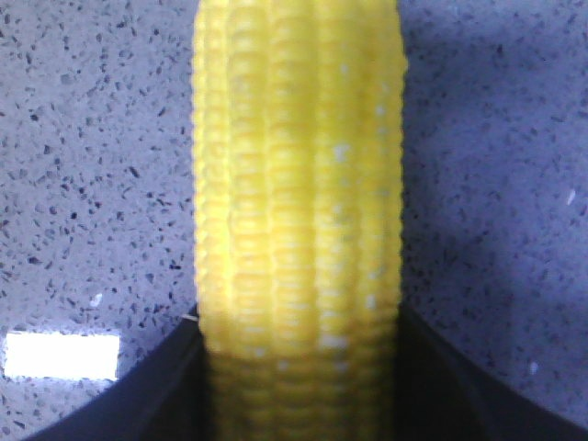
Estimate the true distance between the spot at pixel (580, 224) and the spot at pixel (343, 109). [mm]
93 mm
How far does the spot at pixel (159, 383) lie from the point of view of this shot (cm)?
7.6 cm
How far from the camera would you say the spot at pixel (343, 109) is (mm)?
88 mm
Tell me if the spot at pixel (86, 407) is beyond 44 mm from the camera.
yes
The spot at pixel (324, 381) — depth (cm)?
8.7 cm
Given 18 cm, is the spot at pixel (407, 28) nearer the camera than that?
yes
